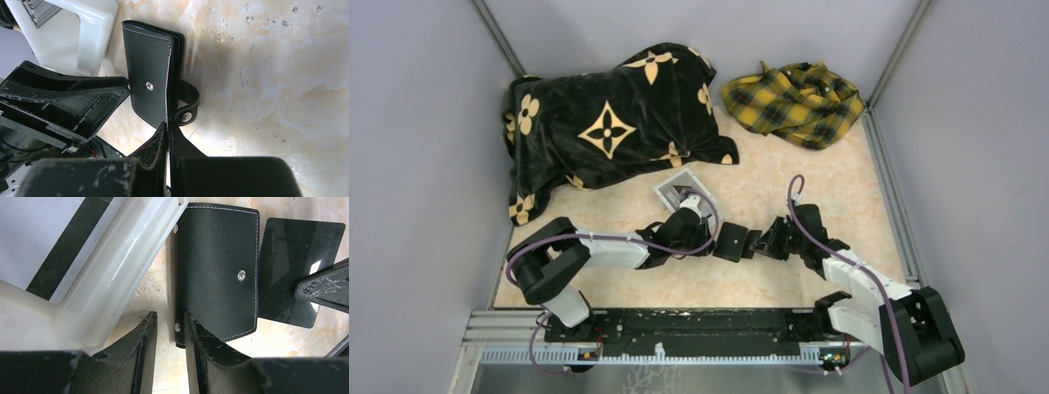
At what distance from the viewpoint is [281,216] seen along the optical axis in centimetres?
20.5

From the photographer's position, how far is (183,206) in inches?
4.52

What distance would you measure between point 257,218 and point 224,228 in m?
0.03

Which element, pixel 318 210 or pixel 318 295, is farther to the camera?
pixel 318 210

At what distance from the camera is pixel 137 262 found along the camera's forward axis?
4.02 inches

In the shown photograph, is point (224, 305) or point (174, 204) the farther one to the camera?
point (224, 305)

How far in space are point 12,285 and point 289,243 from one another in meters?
0.19

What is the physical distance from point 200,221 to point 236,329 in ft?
0.29

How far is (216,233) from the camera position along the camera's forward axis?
14.5 centimetres

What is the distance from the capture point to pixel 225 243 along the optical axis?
0.490ft

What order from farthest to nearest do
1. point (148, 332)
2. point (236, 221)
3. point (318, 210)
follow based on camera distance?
1. point (318, 210)
2. point (236, 221)
3. point (148, 332)

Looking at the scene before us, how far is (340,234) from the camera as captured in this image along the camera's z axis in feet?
0.50

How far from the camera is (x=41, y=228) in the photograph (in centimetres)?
10.9

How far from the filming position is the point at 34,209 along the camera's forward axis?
0.11 m

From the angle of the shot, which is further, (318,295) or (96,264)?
(318,295)

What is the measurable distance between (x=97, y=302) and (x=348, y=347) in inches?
14.56

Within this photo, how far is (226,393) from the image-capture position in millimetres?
53

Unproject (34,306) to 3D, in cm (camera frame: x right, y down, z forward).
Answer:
(-8.1, 0.6, 11.6)

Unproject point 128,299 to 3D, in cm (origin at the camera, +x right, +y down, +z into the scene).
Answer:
(-2.4, 0.2, 10.8)

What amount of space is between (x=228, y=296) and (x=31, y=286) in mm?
130

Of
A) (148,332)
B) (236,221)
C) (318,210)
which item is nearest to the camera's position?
(148,332)

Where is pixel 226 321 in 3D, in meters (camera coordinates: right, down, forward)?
(0.040, 0.020, 0.162)
